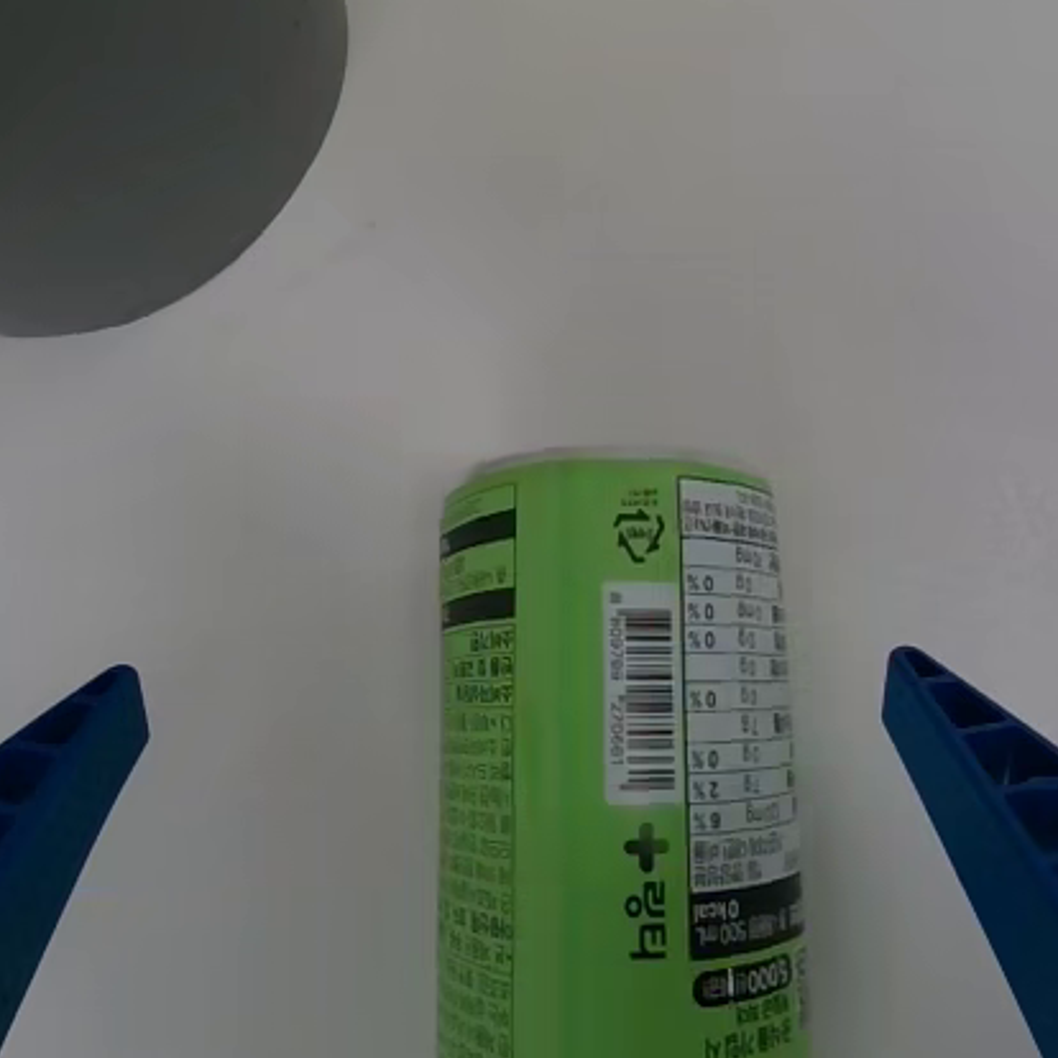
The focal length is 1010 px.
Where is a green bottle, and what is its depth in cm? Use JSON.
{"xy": [617, 806], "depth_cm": 15.3}
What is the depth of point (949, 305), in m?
0.221
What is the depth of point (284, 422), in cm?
24.7
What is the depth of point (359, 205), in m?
0.259
